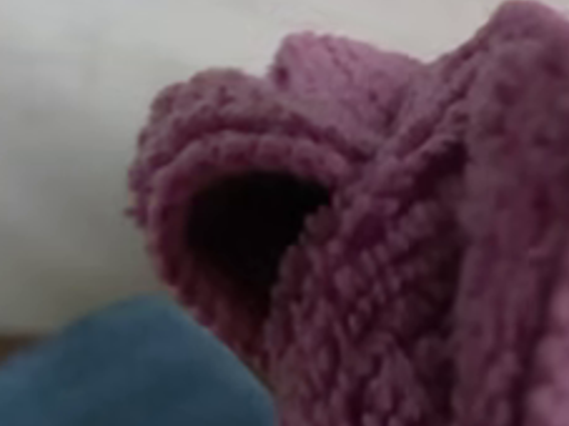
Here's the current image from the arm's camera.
The depth of point <299, 316> is 0.076 metres.
Seen from the camera, of point <41, 369> and point <324, 294> the further one is point <41, 369>.
Between point <83, 98> and point <48, 284>, the one that lies farther from the camera is point <48, 284>.
The distance of point <96, 71> from point <409, 171> is about 0.222 metres.
Between point <409, 171> and point <96, 71>, the more distant from the lens is point <96, 71>.
The real-world distance between point <41, 369> and point <48, 284> is approximately 0.095 metres.
Taking depth into account, point <83, 98> and point <299, 316> are 0.222 metres apart.
